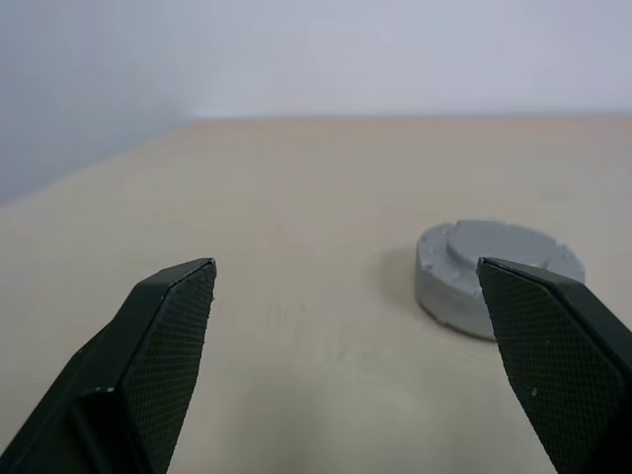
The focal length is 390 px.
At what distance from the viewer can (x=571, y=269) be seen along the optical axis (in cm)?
19.6

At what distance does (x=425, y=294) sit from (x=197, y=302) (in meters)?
0.166

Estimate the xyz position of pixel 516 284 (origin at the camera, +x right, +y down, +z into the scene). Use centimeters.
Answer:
(4.3, 1.0, 8.3)

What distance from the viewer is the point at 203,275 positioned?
92mm

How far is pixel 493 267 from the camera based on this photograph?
0.094 metres

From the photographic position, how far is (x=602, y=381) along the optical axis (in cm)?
5.9

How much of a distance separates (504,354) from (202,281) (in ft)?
0.236

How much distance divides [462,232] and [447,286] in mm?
44

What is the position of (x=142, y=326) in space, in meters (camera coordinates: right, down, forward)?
(-0.028, 0.015, 0.064)

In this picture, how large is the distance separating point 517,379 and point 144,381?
0.074m

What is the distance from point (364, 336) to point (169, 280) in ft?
0.523

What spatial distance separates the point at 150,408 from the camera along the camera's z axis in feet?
0.207

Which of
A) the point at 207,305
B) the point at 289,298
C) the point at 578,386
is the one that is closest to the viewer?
the point at 578,386

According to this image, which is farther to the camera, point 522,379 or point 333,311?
point 333,311

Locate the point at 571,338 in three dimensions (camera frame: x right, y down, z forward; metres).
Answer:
(0.044, 0.017, 0.066)

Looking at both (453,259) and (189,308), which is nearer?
(189,308)

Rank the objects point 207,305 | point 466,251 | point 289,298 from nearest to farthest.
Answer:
point 207,305 < point 466,251 < point 289,298

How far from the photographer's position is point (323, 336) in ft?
0.721

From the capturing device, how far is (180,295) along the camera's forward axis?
0.076 m

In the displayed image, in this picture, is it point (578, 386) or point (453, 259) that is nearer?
point (578, 386)

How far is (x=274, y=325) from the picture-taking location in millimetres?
230

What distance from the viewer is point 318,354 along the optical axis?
20.7 centimetres
